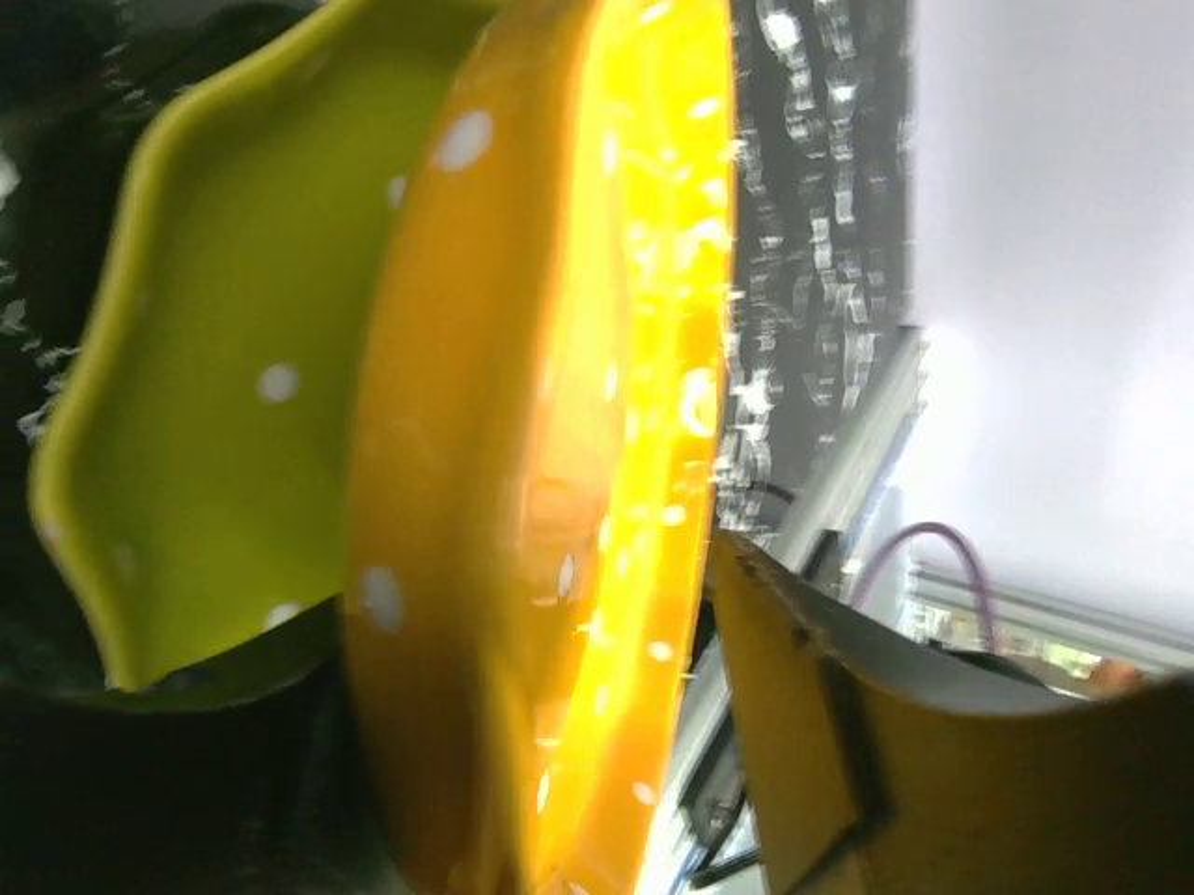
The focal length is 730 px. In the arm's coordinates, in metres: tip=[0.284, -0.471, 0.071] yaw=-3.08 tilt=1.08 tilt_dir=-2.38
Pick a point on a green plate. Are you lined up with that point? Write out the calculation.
Green plate: pixel (189, 485)
Going straight down, the gripper lands at: (424, 502)
Offset right in the image ≈ -0.055 m
Offset up in the image ≈ 0.017 m
Image right, in the arm's axes = (cos(yaw), sin(yaw)) = (cos(-3.08), sin(-3.08)) = (-0.998, -0.062)
Image up, in the arm's axes = (-sin(yaw), cos(yaw)) = (0.062, -0.998)
Move = offset right × image right + offset up × image up = -0.055 × (-0.998, -0.062) + 0.017 × (0.062, -0.998) = (0.056, -0.014) m
New position = tip + move = (0.284, -0.471) + (0.056, -0.014) = (0.340, -0.485) m
Distance to move = √(0.056² + (-0.014)²) = 0.058 m
Lined up (within 0.02 m)? 0.058 ≥ 0.02, so no
